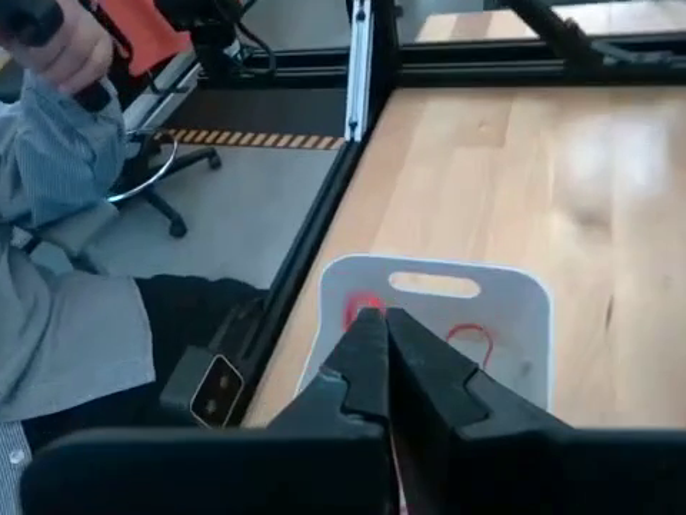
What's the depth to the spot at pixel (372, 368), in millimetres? 75 millimeters
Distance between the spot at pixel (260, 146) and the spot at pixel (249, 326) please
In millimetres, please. 1684 millimeters
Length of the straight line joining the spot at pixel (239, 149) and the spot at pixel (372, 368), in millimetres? 1987 millimeters
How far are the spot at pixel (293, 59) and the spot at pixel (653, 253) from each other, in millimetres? 484 millimeters
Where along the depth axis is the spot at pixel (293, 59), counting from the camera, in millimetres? 624 millimeters
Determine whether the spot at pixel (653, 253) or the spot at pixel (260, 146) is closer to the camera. The spot at pixel (653, 253)
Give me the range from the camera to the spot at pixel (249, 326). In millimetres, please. 356 millimeters
